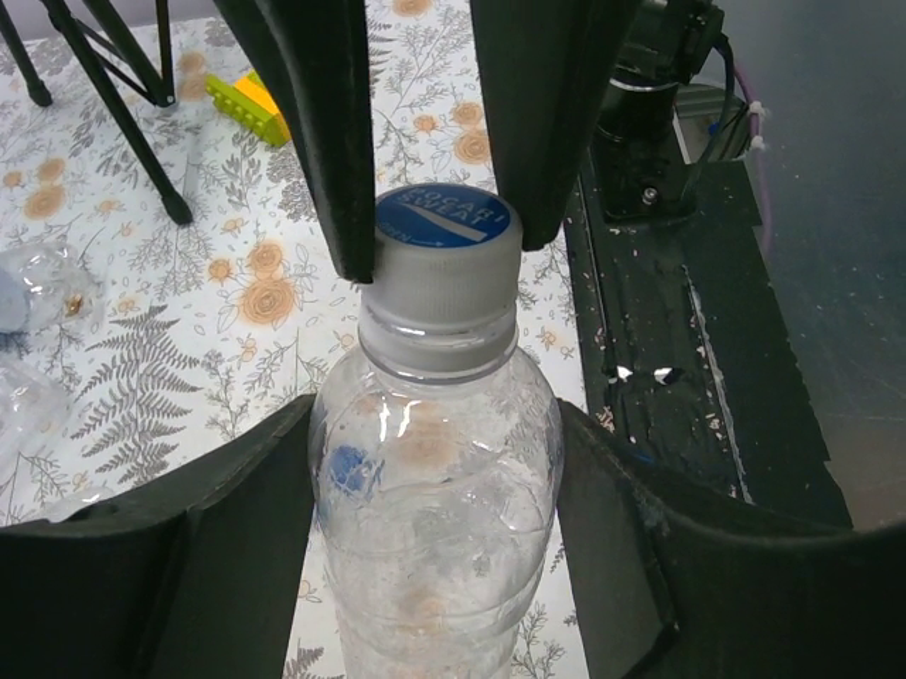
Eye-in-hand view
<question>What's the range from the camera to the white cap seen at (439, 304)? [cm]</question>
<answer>9 centimeters</answer>
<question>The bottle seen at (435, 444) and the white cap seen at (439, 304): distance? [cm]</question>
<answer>3 centimeters</answer>
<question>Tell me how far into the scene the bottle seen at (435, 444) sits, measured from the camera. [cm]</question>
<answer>11 centimeters</answer>
